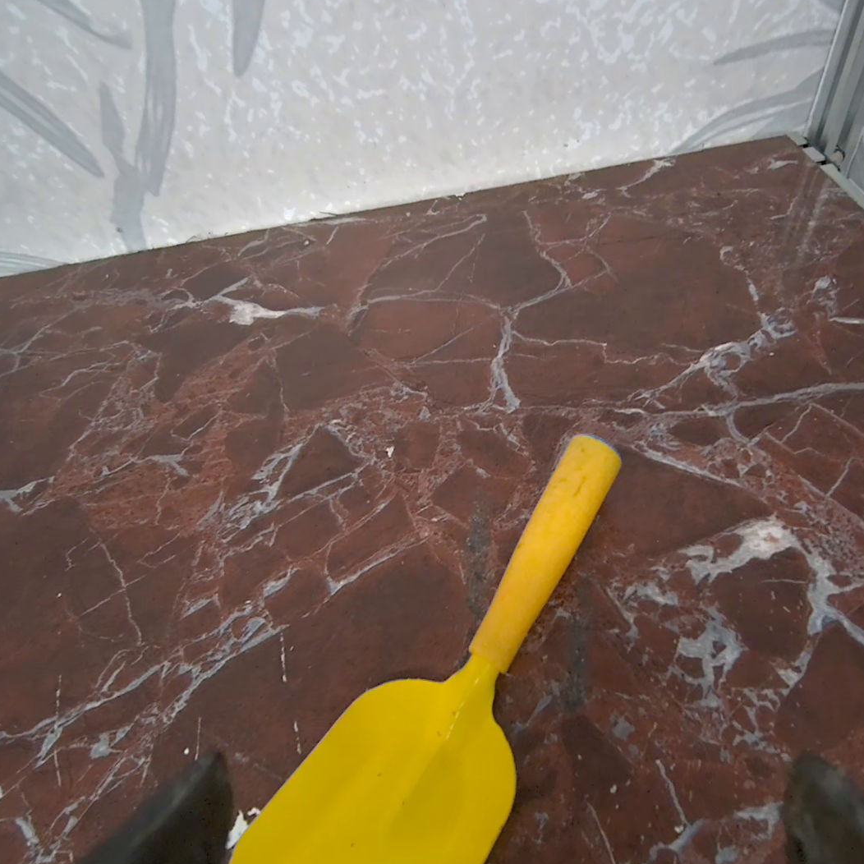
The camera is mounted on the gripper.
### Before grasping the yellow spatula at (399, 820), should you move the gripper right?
No.

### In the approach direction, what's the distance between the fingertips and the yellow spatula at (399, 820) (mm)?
56mm.

